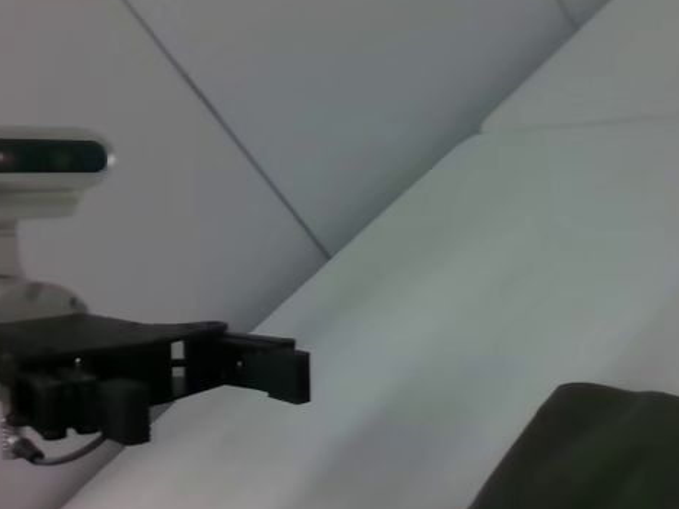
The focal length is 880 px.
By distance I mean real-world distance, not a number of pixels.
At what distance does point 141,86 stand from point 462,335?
441 millimetres

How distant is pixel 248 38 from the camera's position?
0.885 metres

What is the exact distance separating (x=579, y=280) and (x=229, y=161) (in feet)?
1.483

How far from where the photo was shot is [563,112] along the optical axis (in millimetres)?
793

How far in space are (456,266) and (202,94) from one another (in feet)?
1.120

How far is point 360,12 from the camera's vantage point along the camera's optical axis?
92.3 cm

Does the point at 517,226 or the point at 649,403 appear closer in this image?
the point at 649,403

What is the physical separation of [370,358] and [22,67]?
0.431 metres

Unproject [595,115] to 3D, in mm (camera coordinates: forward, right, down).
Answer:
(737, 218, -119)

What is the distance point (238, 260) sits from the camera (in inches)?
35.66

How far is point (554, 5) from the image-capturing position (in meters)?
1.001

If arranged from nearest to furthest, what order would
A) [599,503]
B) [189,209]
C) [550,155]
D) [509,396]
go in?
[599,503], [509,396], [550,155], [189,209]

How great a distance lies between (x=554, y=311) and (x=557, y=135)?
276 mm

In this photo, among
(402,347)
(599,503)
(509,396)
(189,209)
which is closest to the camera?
(599,503)

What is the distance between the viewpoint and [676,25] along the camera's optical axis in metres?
0.784

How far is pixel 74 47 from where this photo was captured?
0.830 metres

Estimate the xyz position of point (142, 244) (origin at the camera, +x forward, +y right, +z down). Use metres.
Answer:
(0.872, -0.191, -0.010)

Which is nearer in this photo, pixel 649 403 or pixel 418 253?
pixel 649 403

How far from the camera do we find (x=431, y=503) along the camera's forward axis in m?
0.455

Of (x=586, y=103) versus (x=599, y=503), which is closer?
(x=599, y=503)

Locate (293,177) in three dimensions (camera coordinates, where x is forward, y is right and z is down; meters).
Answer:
(0.917, -0.047, -0.080)

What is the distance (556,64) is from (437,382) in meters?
0.498

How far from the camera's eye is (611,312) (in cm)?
48.6
